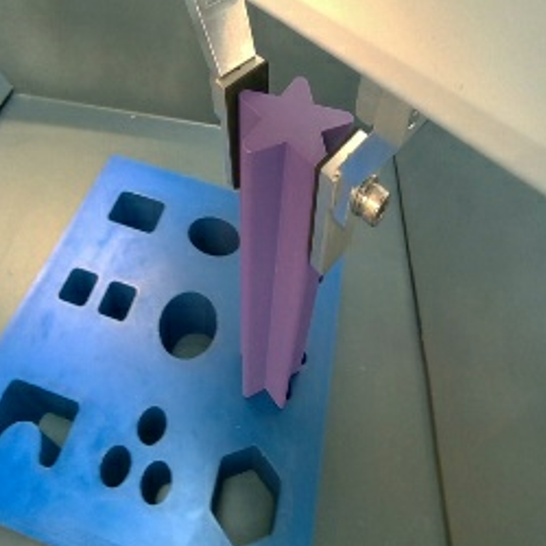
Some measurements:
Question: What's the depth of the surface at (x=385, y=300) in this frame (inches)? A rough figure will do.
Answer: 13 in

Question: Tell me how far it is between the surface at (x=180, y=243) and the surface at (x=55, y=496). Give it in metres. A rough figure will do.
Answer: 0.15 m

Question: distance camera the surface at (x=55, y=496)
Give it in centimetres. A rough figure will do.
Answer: 19 cm

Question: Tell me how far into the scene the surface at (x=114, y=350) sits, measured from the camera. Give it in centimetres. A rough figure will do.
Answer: 24 cm

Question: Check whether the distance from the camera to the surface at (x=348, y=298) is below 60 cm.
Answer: yes

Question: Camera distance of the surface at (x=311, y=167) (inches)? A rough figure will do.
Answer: 4 in

